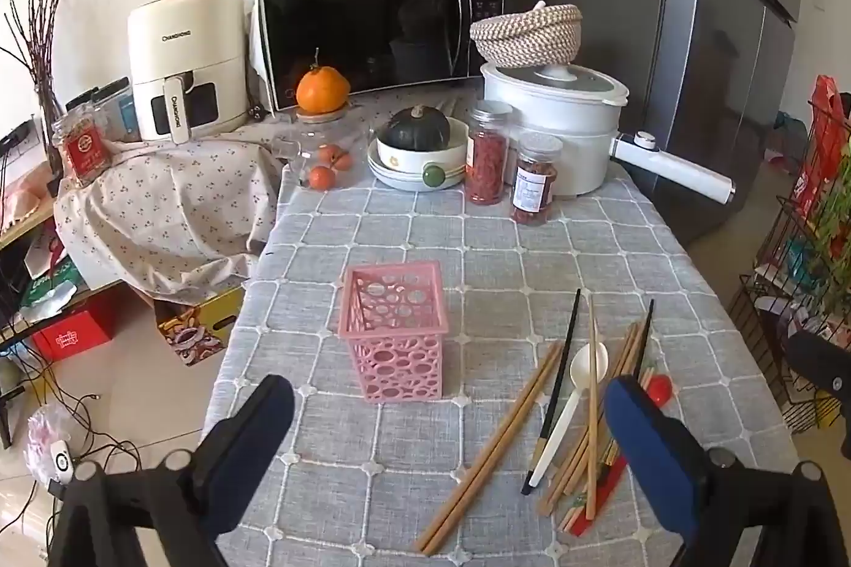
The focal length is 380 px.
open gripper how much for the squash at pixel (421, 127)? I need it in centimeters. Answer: 9.7 cm
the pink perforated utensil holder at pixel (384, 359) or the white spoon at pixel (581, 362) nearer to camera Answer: the pink perforated utensil holder
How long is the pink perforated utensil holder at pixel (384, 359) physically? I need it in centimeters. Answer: 11.8 cm
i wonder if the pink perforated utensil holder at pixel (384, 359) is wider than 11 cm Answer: no
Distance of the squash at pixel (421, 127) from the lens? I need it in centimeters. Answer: 52.9 cm
